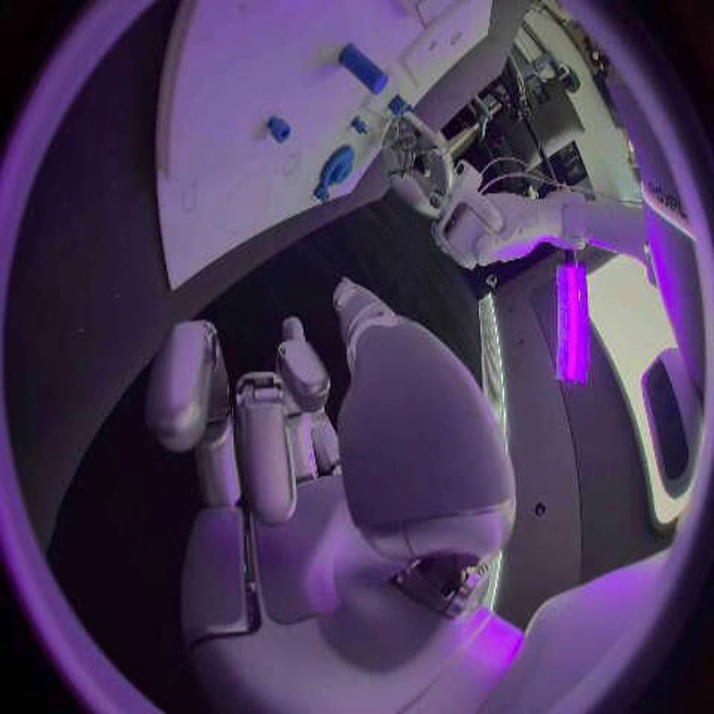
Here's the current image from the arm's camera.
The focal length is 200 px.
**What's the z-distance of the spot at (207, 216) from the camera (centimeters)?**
13.2 centimeters

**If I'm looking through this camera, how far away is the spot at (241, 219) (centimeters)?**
17.9 centimeters

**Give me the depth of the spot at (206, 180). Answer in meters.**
0.103 meters

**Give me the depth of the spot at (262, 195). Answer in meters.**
0.179 meters

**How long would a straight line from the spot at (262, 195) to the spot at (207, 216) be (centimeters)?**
7.0 centimeters

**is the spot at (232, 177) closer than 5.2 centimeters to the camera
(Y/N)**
N

